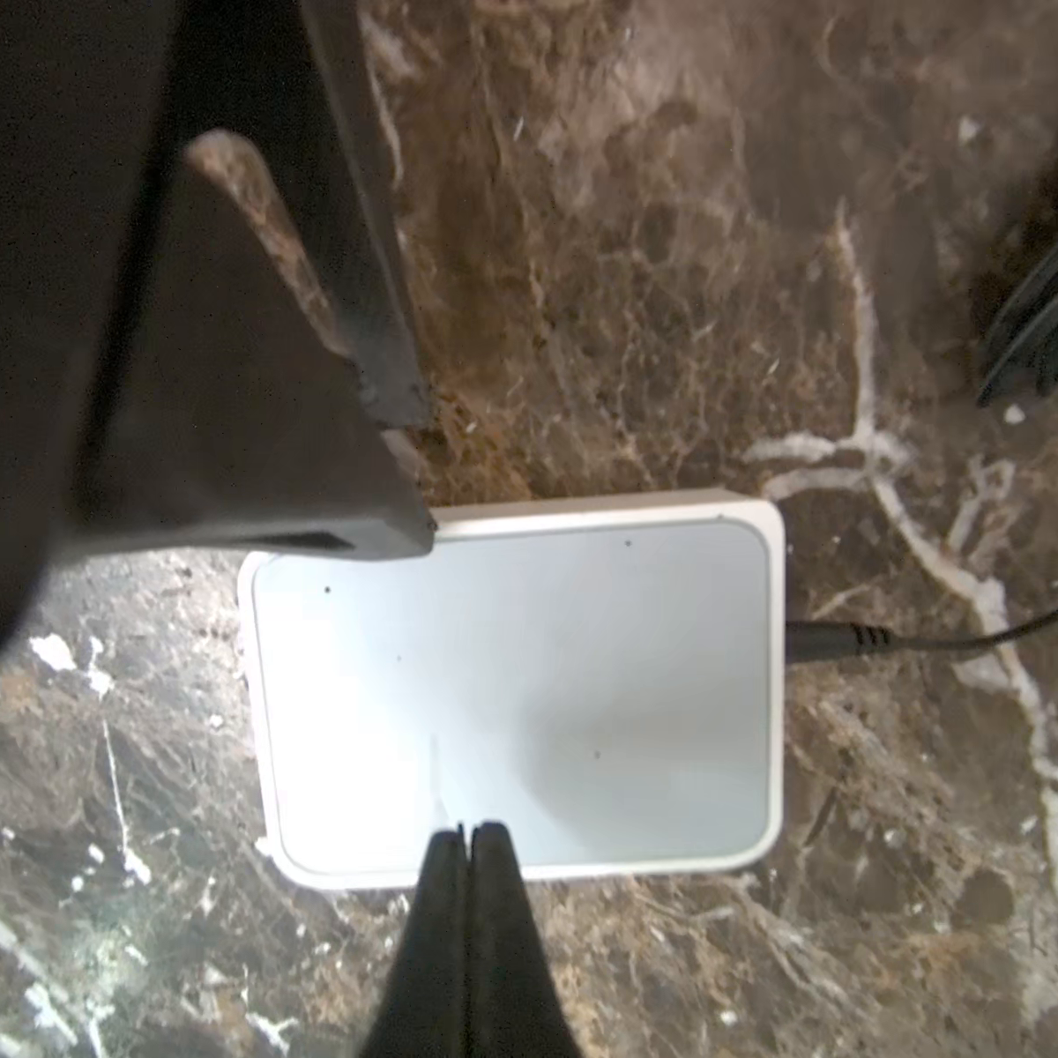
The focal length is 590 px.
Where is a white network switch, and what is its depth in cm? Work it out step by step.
Pixel: (522, 686)
Edges: (251, 707), (785, 676)
Size in pixels = sqrt((785 - 251)^2 + (707 - 676)^2) = 535 px
Actual size ≈ 10.3 cm
Distance = focal length * actual size / size in pixels = 590 * 10.3 / 535 = 11.4 cm
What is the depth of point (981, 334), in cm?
12.3
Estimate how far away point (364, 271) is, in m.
0.076
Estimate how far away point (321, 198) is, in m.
0.067
